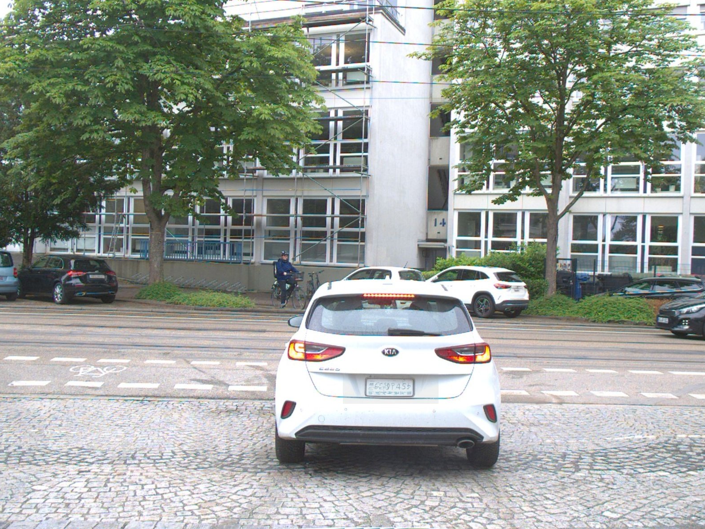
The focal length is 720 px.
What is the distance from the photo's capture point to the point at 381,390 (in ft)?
17.3

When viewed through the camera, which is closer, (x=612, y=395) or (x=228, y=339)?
(x=612, y=395)

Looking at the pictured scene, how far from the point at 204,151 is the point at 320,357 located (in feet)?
76.8

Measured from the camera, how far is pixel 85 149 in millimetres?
24073

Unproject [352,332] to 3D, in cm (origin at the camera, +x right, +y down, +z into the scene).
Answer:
(0, 48, 539)

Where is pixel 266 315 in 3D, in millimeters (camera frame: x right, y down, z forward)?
(-2425, 1383, 20396)

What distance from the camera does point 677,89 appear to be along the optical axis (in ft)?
73.8

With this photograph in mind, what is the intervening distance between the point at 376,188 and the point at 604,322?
40.2 ft

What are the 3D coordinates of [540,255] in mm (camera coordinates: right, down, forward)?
(7961, -359, 30625)

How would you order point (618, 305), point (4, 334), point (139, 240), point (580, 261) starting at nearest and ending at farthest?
point (4, 334), point (618, 305), point (580, 261), point (139, 240)

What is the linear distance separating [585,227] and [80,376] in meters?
35.5

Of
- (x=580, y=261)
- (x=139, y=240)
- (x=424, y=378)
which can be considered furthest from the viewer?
(x=139, y=240)

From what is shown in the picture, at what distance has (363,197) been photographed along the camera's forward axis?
31.4 metres

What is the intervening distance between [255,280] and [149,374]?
2186cm

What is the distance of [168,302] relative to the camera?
22388mm

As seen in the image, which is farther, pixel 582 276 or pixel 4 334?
pixel 582 276

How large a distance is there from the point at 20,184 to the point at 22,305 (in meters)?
6.99

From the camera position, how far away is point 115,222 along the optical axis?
3775 centimetres

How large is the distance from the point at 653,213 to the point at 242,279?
19924 mm

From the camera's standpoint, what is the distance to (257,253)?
33233 millimetres

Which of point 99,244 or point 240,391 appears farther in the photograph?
point 99,244

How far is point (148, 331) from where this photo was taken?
14.8m

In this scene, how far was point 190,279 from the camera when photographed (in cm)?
3250
